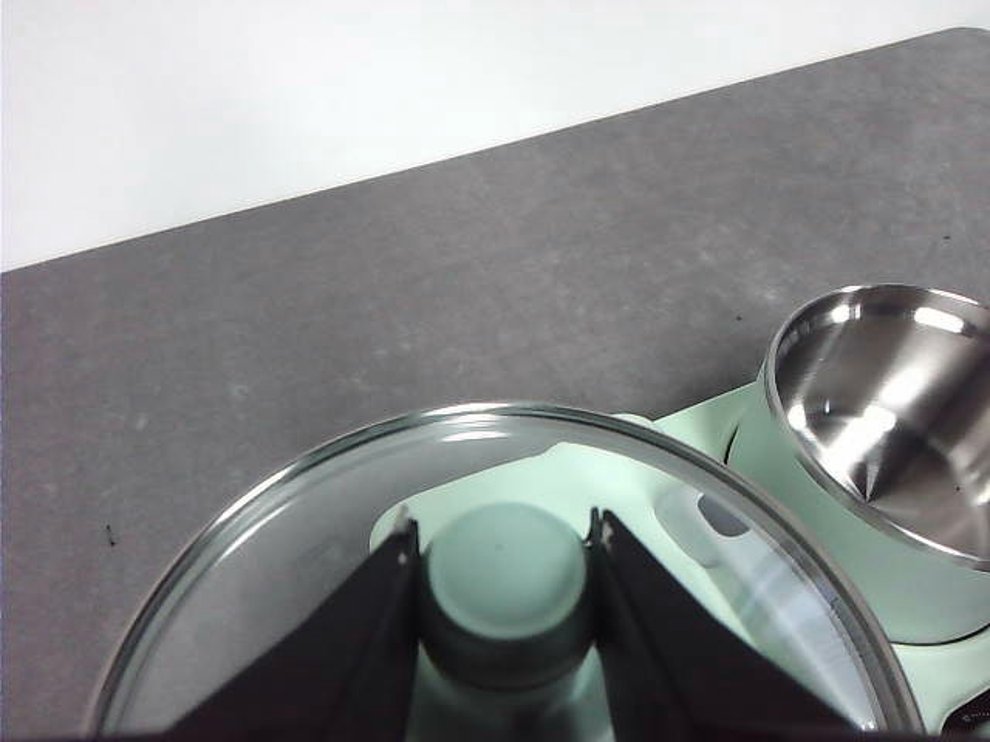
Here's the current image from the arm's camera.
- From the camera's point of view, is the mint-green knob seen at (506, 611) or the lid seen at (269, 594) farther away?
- The lid is the farther one.
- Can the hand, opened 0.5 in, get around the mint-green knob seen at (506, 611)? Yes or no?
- no
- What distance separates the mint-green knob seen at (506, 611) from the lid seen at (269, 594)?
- About 3 in, straight-line.
